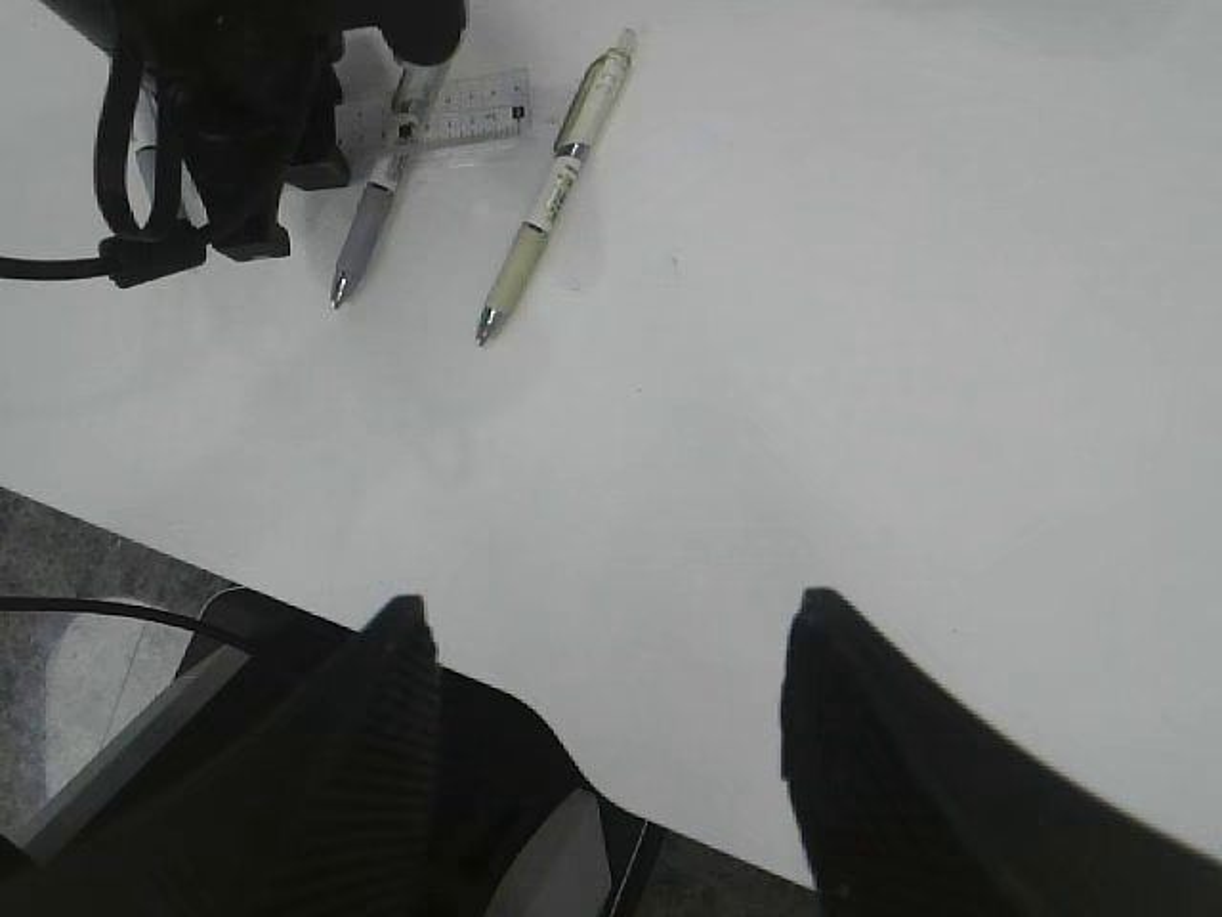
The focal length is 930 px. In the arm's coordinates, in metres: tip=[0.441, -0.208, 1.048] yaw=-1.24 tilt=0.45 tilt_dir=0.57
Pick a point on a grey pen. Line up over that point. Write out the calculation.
Grey pen: at (417, 86)
Going straight down, the gripper lands at: (668, 488)
Gap right in the image ≈ -0.107 m
Gap up in the image ≈ 0.173 m
Image right, in the arm's axes = (cos(yaw), sin(yaw)) = (cos(-1.24), sin(-1.24)) = (0.325, -0.946)
Image up, in the arm's axes = (-sin(yaw), cos(yaw)) = (0.946, 0.325)
Move = gap right * image right + gap up * image up = -0.107 * (0.325, -0.946) + 0.173 * (0.946, 0.325) = (0.129, 0.157) m
Target = tip + move = (0.441, -0.208) + (0.129, 0.157) = (0.570, -0.051) m
Length of the move = sqrt(0.129^2 + 0.157^2) = 0.203 m
Lined up before moving (within 0.02 m)? 0.203 >= 0.02, so no
